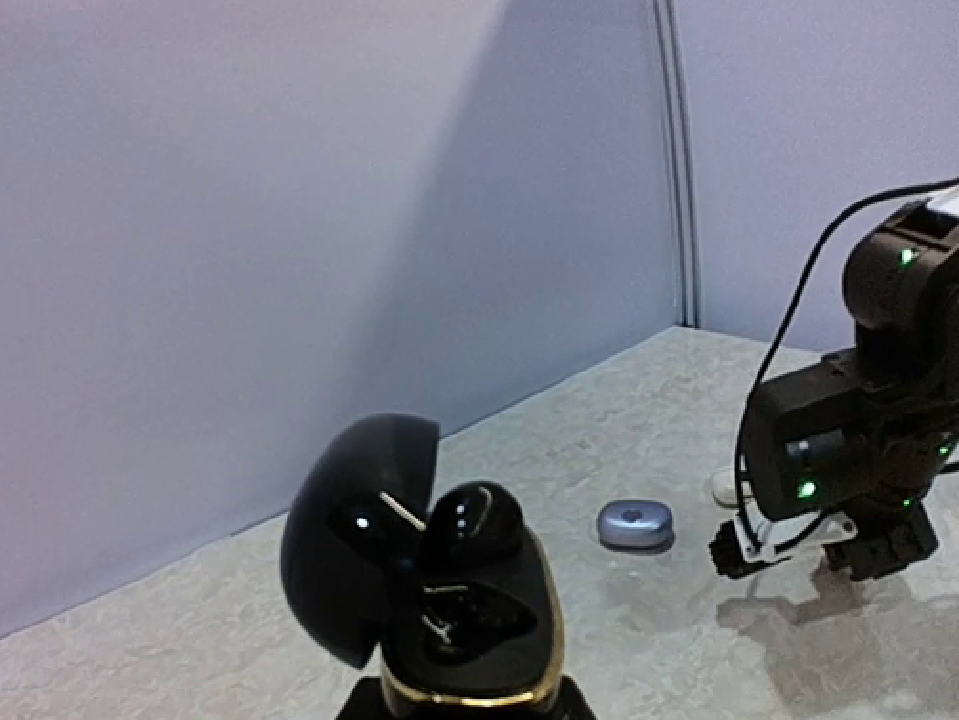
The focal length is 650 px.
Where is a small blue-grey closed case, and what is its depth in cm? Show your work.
Location: (637, 526)
Endpoints: (596, 527), (673, 527)
Span in the image = 673 − 596 = 77 px
Real span ≈ 6.3 cm
Depth = focal length × real span / span in the image = 650 × 6.3 / 77 = 53.2 cm
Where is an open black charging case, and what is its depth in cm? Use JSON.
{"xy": [465, 648], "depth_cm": 7.1}
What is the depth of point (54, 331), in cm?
48.5
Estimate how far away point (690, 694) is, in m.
0.355
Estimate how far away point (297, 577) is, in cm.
7.6
